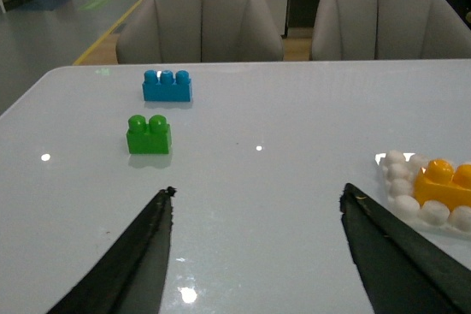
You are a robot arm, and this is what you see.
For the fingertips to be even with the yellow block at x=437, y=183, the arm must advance 23.6 cm.
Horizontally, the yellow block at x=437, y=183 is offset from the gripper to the right.
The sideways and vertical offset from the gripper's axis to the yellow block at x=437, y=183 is 26.1 cm to the right and 21.0 cm down.
